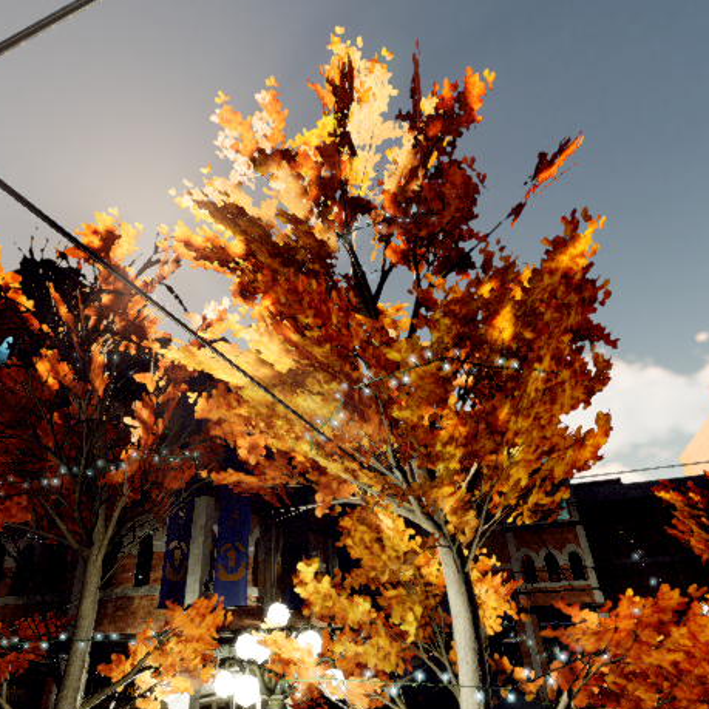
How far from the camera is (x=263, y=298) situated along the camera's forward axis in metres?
5.09

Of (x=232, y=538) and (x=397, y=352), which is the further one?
(x=232, y=538)

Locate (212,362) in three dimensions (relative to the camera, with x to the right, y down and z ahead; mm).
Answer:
(-1411, 65, 4815)

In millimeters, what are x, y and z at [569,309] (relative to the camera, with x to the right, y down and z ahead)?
(2168, -471, 5142)

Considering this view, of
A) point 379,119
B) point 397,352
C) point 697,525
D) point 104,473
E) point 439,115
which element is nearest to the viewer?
point 397,352

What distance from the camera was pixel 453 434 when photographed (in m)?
4.35

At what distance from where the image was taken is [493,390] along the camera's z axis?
208 inches

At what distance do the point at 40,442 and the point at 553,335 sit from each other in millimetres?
6819

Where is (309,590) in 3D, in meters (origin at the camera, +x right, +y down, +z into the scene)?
(-0.50, 2.53, 5.43)

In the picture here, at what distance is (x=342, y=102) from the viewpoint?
231 inches

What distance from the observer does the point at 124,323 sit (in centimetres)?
875

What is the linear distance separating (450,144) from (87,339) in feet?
20.1

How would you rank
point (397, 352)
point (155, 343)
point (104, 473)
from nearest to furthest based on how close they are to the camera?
point (397, 352)
point (155, 343)
point (104, 473)

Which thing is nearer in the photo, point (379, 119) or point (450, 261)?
point (450, 261)

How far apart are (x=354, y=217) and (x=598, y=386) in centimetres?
340

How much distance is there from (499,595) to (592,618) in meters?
2.42

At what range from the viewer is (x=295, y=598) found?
1227 centimetres

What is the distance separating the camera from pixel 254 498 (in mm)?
12426

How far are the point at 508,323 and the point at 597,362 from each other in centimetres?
120

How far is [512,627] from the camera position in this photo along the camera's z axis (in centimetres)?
2246

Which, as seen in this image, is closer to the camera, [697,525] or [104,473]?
[104,473]

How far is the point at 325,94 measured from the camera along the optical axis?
5800 mm

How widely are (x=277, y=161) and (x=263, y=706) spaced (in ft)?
38.6
